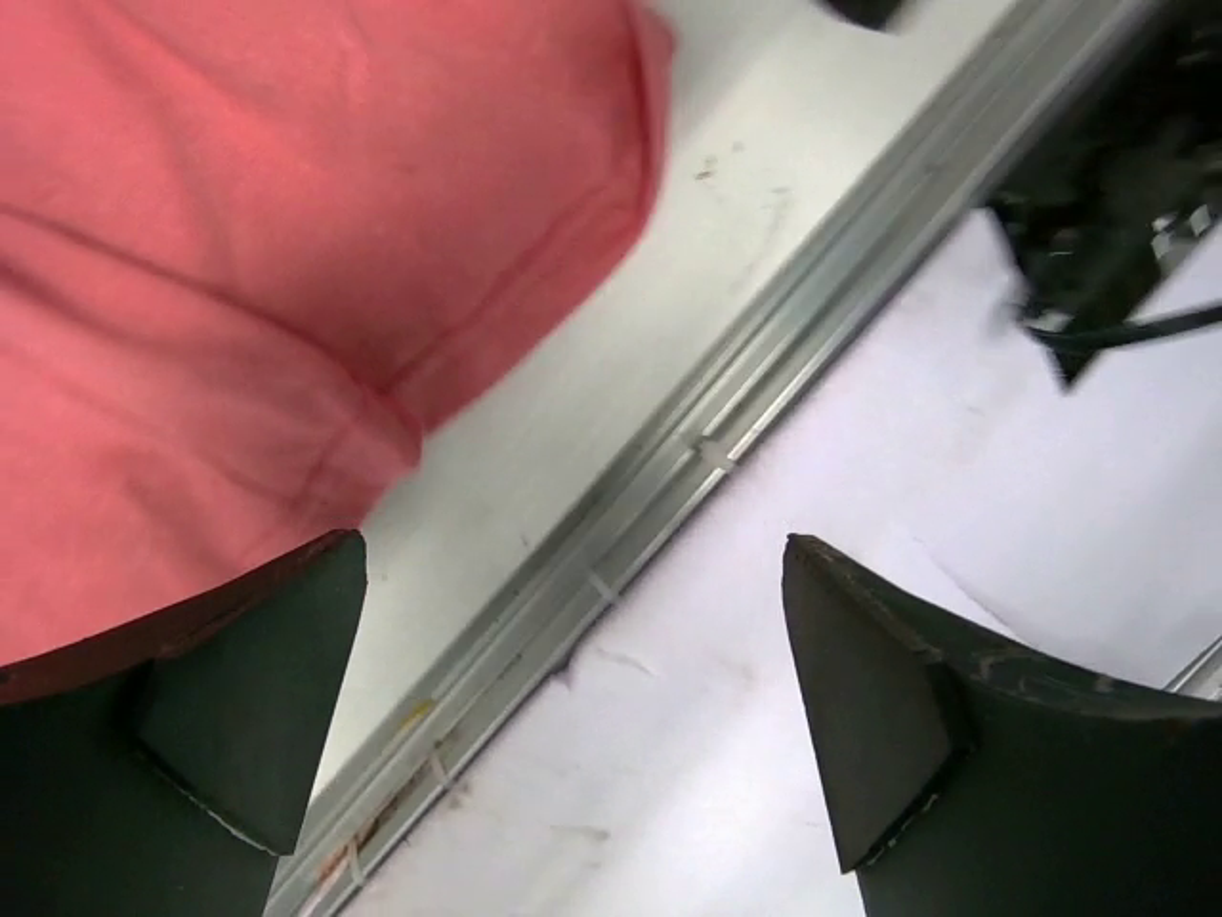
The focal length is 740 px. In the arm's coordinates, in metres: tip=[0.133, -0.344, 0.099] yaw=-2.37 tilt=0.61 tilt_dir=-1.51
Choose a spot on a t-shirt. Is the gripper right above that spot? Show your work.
T-shirt: pixel (251, 249)
Spot straight below the gripper: (470, 408)
Offset right in the picture ≈ -0.052 m
Offset up in the picture ≈ 0.050 m
Picture right, in the arm's axes = (cos(yaw), sin(yaw)) = (cos(-2.37), sin(-2.37)) = (-0.717, -0.697)
Picture up, in the arm's axes = (-sin(yaw), cos(yaw)) = (0.697, -0.717)
Move = offset right * picture right + offset up * picture up = -0.052 * (-0.717, -0.697) + 0.050 * (0.697, -0.717) = (0.072, 0.000) m
Goal = tip + move = (0.133, -0.344) + (0.072, 0.000) = (0.205, -0.344) m
Distance to move = sqrt(0.072^2 + 0.000^2) = 0.072 m
Lined up (within 0.02 m)? 0.072 >= 0.02, so no
